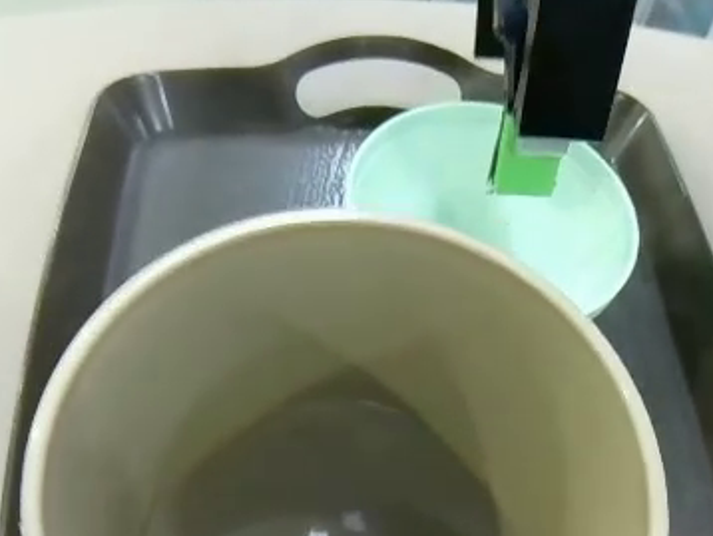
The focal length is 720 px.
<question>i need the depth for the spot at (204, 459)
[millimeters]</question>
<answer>146 mm</answer>
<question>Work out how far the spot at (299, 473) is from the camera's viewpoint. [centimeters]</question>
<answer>15.6 cm</answer>
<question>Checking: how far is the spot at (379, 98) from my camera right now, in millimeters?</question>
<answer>376 mm</answer>
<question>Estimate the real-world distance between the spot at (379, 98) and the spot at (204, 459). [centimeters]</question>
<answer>26.8 cm</answer>
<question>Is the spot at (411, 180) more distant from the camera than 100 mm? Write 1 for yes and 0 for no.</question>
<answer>1</answer>
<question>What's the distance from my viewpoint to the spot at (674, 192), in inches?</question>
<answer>13.0 in</answer>
